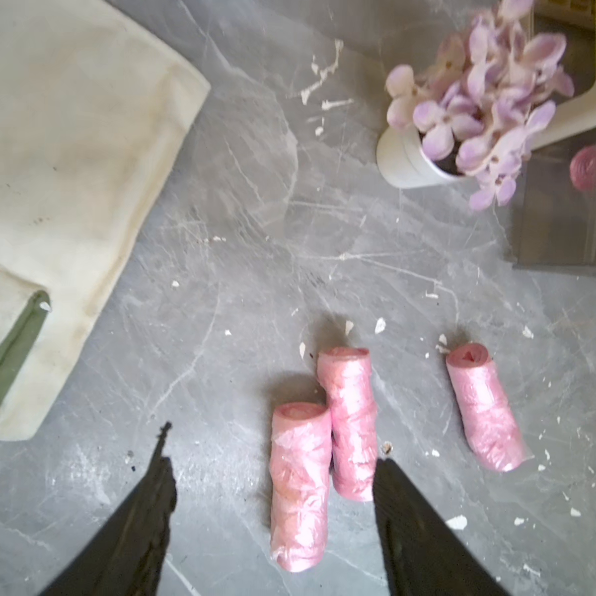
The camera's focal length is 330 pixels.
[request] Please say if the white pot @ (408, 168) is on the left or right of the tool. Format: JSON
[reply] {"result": "right"}
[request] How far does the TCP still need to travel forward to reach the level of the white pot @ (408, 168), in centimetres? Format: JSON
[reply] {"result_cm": 19.6}
